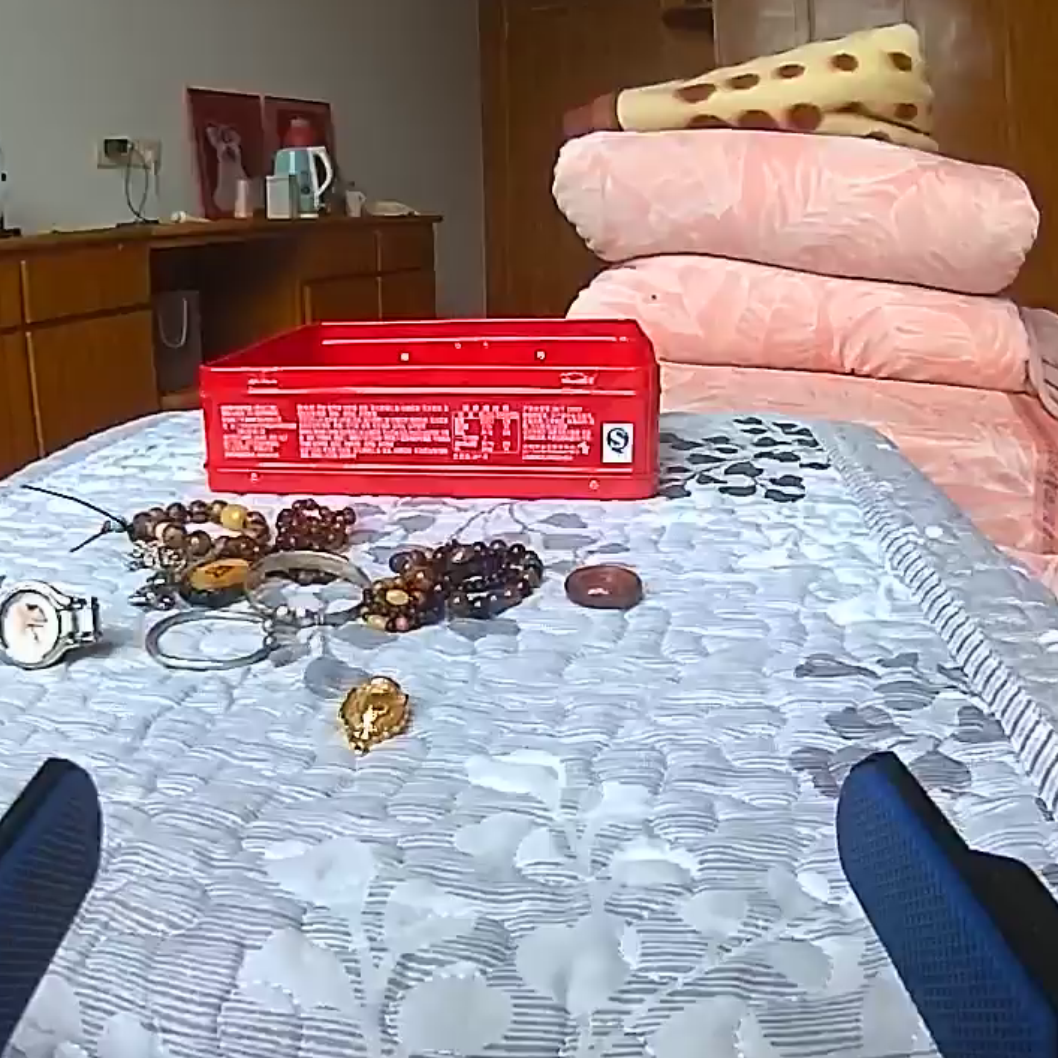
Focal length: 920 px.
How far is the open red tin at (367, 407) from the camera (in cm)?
48.5
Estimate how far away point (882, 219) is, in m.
1.02
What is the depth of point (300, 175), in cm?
261.3
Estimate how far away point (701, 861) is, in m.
0.19
